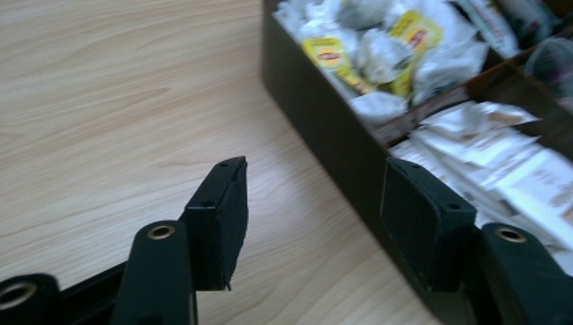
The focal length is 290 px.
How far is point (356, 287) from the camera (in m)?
0.161
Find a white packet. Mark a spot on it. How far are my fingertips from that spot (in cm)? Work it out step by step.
Where the fingertips would meet: at (313, 179), depth ≈ 11.2 cm
White packet: at (379, 106), depth ≈ 15.2 cm
Ahead = object depth − fingertip depth = 15.2 − 11.2 = 4.0 cm
Right of the fingertips ≈ 3.8 cm
Down from the fingertips ≈ -3.6 cm
Total distance = √(ahead² + right² + down²) = √(4.0² + 3.8² + (-3.6)²) = 6.6 cm
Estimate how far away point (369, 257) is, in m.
0.170
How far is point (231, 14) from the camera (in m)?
0.259
